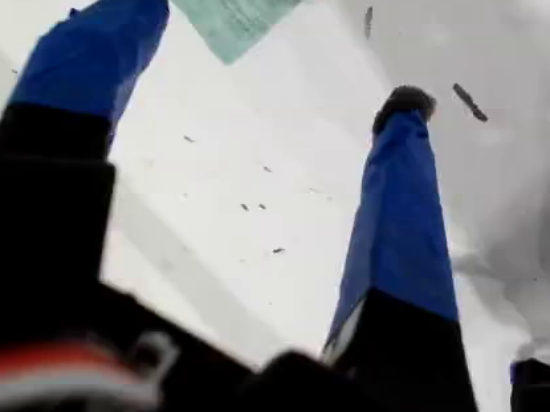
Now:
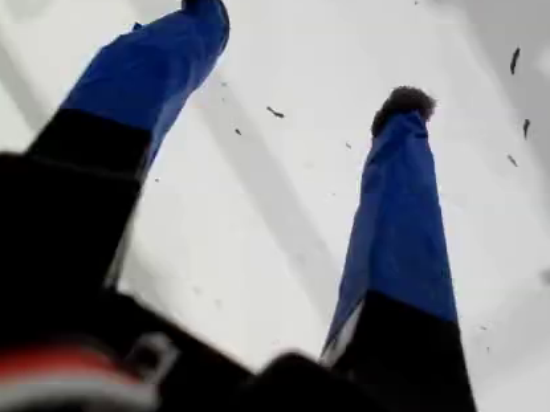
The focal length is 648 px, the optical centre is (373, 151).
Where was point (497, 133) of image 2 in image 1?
[364, 112]
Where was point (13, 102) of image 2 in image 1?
out of view
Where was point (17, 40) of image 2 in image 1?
out of view
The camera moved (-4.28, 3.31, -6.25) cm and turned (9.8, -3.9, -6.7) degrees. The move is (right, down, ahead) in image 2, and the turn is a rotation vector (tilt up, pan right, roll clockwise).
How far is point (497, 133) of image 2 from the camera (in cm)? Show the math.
Same point in image 1: (364, 112)
Lens distortion: small
Without the rotation = (364, 112) rotated by (-9.8, 3.9, 6.7) degrees = (406, 225)
Parallax in y = 225 − 133 = 92 px
Pixels from centre = 225 − 151 = 74 px
Depth = (focal length × move down − pixels from centre × move ahead) / parallax = (648 × 3.31 − 74 × (-6.25)) / 92 = (2144.88 − (-462.5)) / 92 = 2607.38 / 92 = 28.3 cm
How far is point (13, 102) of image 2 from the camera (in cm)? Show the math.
Same point in image 1: out of view, so can't triangulate
Depth by eye ≈ 42.7 cm
